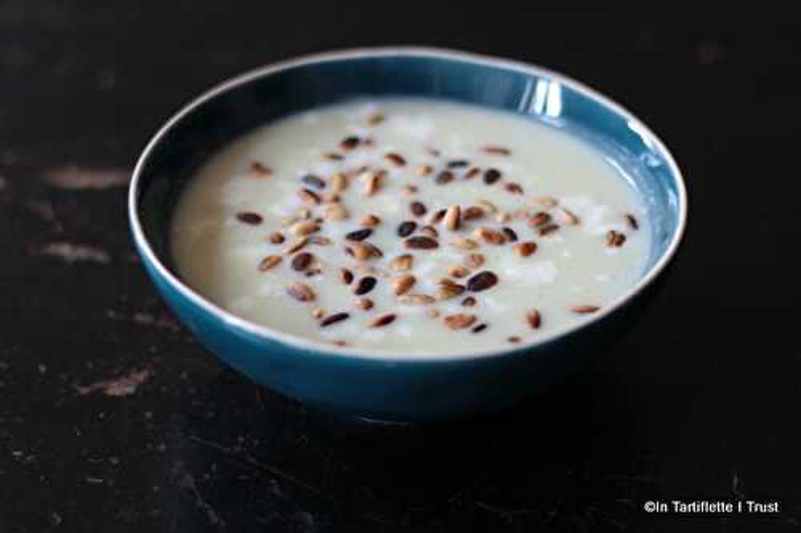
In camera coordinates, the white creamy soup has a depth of 51.5 cm.
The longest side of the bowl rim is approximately 14.5 cm.
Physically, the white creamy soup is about 13.7 cm in length.
